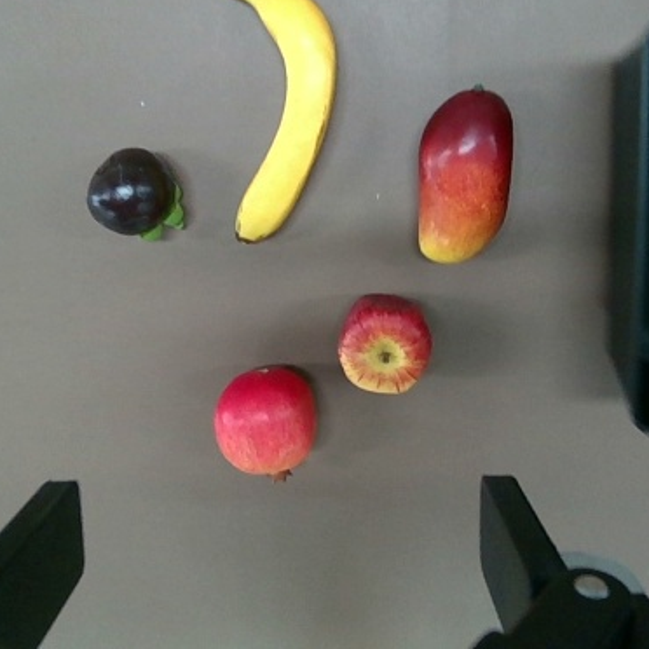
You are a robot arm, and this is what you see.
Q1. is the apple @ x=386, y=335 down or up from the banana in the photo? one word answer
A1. down

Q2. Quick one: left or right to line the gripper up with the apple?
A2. right

